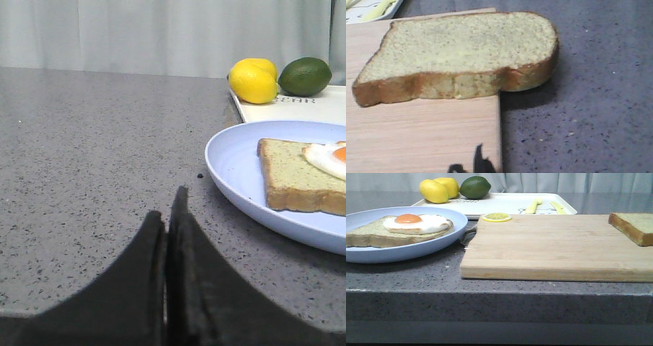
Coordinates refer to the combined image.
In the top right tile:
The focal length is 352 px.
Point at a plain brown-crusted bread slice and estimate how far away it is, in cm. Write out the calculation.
Pixel: (461, 58)
Endpoints: (366, 64), (557, 49)
Apparent size = sqrt((557 - 366)^2 + (64 - 49)^2) = 192 px
Actual size: about 13.9 cm
Distance = focal length * actual size / apparent size = 352 * 13.9 / 192 = 25.5 cm
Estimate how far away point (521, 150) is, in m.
0.213
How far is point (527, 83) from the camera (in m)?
0.235
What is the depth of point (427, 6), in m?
0.470
